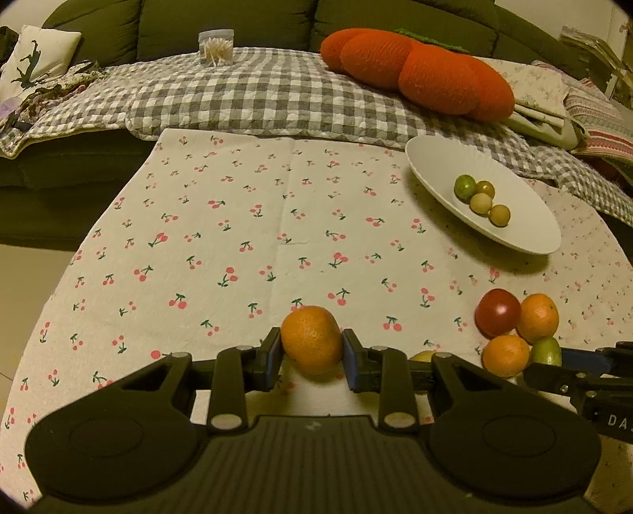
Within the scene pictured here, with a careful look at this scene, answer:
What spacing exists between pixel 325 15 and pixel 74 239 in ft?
3.013

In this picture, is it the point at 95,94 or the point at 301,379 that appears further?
the point at 95,94

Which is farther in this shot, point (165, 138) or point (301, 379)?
point (165, 138)

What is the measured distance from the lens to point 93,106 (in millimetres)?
342

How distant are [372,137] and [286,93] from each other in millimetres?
135

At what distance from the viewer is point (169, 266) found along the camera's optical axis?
21.0 cm

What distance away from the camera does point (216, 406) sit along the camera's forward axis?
2.57 inches

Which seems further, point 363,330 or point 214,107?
point 214,107

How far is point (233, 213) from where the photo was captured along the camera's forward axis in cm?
25.8

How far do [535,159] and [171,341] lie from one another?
1.997 ft

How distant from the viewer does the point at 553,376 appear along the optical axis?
127 mm

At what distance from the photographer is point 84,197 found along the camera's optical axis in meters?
0.428

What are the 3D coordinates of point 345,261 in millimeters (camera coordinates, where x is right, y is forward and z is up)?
(26, 235, 3)

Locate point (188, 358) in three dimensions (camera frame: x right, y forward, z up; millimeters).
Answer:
(-43, 92, -32)

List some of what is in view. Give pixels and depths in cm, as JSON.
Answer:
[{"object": "checked blanket", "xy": [257, 95], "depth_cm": 35.1}, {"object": "orange pumpkin cushion", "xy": [419, 75], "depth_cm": 32.8}]

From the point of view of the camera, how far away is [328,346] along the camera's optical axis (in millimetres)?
132

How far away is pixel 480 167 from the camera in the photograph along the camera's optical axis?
339 millimetres

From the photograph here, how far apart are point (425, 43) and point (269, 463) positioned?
0.563 metres
